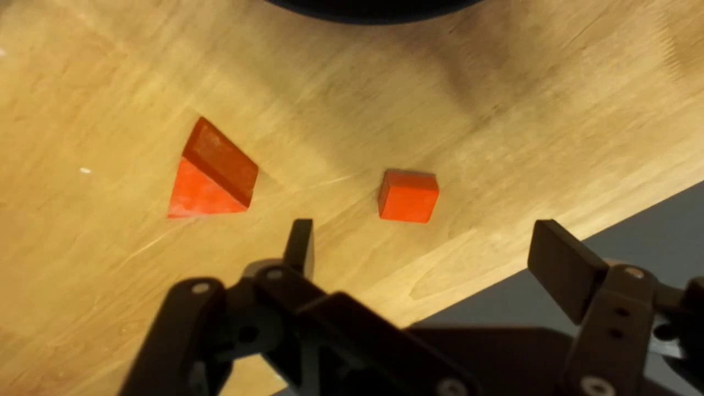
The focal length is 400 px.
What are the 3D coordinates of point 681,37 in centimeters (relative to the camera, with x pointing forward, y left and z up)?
(21.1, -17.1, 8.5)

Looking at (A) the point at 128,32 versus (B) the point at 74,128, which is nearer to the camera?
(A) the point at 128,32

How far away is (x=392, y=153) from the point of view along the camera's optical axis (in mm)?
250

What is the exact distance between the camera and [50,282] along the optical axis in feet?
1.024

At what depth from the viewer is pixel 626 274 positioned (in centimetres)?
11.5

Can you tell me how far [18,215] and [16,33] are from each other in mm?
131

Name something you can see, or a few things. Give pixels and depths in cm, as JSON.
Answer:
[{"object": "small orange block", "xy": [408, 198], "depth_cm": 25.2}]

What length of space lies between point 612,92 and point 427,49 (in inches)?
4.41

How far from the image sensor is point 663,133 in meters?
0.249

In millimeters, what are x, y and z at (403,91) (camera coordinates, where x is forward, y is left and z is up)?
(223, -27, 60)

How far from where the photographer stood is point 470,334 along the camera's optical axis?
93 millimetres

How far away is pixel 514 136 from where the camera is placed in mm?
245

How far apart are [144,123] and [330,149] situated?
10.6cm

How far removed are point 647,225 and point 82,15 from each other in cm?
38.2

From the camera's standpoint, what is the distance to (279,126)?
9.22 inches

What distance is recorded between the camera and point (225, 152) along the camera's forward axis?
0.749 ft

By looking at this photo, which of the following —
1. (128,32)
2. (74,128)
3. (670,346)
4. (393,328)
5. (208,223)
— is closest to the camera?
(393,328)

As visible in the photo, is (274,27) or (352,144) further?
(352,144)
